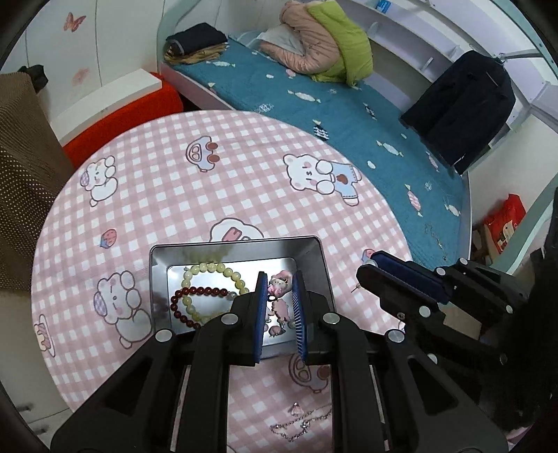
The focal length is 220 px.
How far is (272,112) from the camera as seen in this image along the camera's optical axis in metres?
0.791

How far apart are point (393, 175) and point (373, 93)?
89.1cm

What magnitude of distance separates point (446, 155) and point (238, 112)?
1.386 meters

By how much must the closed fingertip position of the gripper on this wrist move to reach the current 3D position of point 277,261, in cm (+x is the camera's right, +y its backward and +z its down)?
(-0.2, -10.6, 0.7)

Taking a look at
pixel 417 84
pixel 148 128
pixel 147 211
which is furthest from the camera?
pixel 417 84

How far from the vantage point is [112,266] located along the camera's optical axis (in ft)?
0.587

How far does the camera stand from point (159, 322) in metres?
0.134

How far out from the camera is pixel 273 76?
37.48 inches

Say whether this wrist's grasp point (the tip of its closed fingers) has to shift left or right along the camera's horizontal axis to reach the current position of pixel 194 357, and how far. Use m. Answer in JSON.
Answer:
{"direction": "left", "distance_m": 0.027}

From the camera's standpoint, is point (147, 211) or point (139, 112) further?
point (139, 112)

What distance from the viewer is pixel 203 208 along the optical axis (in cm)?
24.0

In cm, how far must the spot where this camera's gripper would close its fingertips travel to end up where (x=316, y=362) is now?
6.8

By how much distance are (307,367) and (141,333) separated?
178 millimetres

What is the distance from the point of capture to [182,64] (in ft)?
2.688

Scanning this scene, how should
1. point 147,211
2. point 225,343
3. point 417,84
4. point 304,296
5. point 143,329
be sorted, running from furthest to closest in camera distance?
point 417,84 > point 147,211 > point 143,329 > point 304,296 > point 225,343

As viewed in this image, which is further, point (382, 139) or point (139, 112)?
point (382, 139)

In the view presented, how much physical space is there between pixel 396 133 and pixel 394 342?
1316 mm

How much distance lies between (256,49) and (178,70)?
58.5 cm

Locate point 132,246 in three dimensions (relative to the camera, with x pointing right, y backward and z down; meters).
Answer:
(-0.163, -0.196, 0.025)

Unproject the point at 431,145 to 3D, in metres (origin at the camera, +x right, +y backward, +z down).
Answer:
(1.041, -1.122, -0.537)

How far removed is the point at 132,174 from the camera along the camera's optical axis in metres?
0.230

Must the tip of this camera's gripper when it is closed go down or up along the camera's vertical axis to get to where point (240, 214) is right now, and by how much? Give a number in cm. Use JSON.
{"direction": "up", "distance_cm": 4.7}

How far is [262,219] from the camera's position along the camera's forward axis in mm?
255

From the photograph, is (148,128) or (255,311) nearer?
(255,311)

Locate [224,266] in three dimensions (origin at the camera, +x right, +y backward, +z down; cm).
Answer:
(-5.6, -21.1, 4.3)

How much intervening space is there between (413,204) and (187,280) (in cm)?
89.6

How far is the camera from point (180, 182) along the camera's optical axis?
24.5 cm
